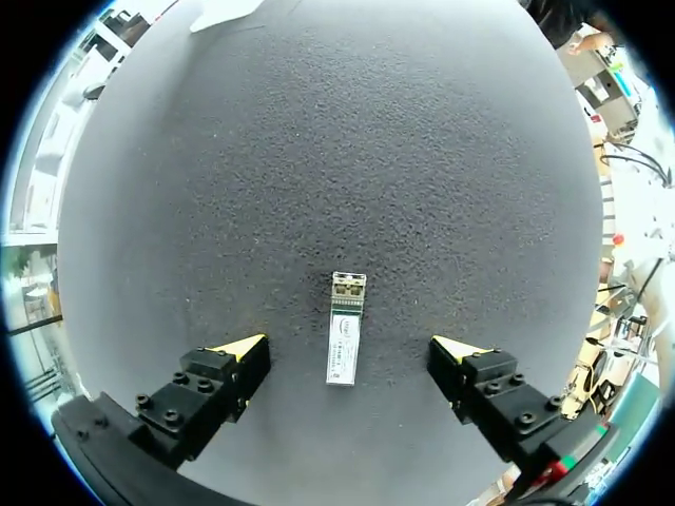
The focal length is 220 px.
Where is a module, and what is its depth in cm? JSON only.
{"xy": [344, 343], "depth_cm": 9.3}
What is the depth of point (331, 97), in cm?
9.6
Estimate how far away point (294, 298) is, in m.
0.100
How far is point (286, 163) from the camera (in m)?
0.097
